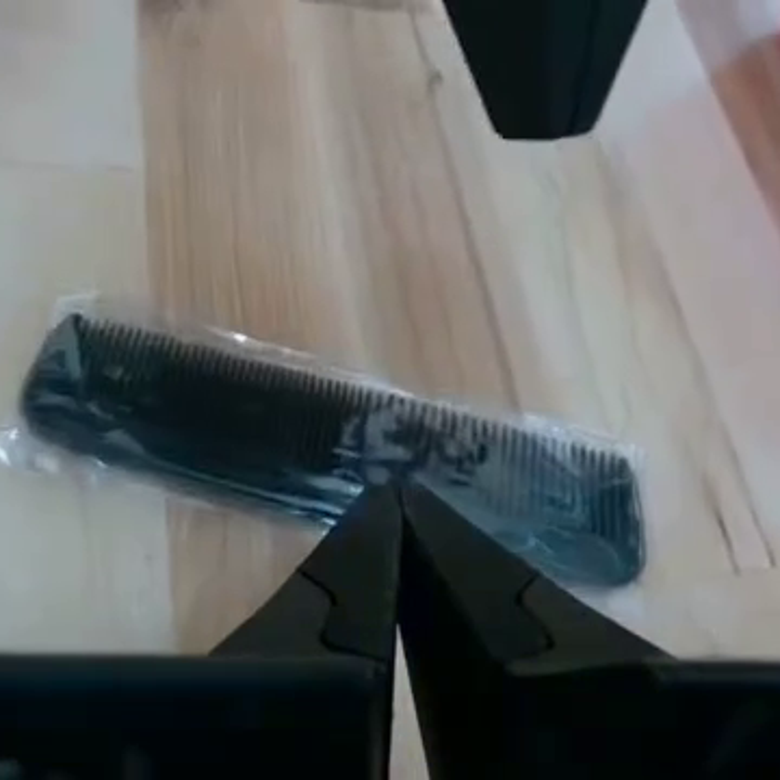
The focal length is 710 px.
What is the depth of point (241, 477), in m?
0.133
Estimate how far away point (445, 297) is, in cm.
16.1
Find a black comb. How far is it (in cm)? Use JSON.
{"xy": [250, 430], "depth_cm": 13.7}
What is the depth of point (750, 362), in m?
0.176
